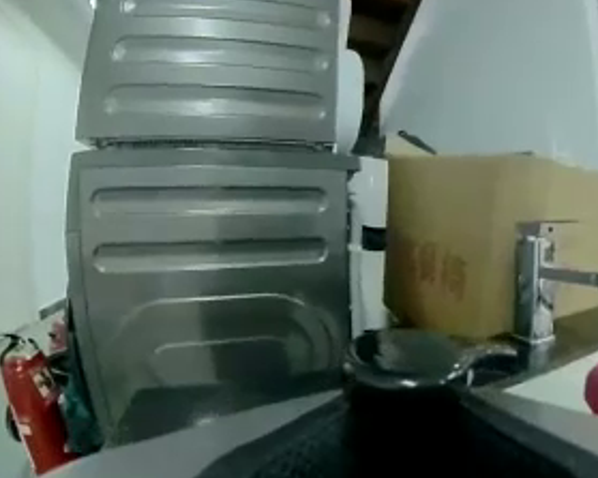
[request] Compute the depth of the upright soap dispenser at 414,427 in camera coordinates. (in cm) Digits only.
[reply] 8.0
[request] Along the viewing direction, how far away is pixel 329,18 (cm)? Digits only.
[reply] 57.6
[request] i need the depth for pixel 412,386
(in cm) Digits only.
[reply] 7.8
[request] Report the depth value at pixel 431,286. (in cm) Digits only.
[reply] 62.7
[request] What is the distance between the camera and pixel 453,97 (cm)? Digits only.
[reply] 137.9
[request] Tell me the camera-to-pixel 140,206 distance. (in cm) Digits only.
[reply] 55.5
